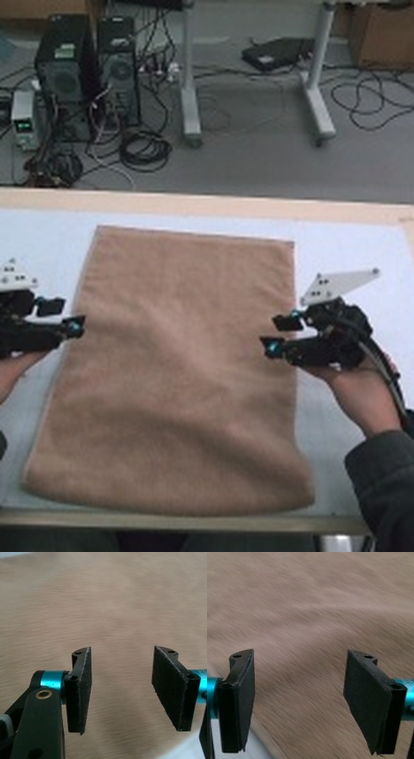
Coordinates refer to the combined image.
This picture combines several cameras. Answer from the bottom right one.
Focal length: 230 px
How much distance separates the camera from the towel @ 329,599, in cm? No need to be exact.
25 centimeters

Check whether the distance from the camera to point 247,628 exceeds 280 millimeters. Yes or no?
no

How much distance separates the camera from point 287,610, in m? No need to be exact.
0.23 meters

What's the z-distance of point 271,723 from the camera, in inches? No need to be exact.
6 inches

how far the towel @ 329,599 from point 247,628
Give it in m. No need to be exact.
0.10 meters

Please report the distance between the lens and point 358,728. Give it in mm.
173 millimeters

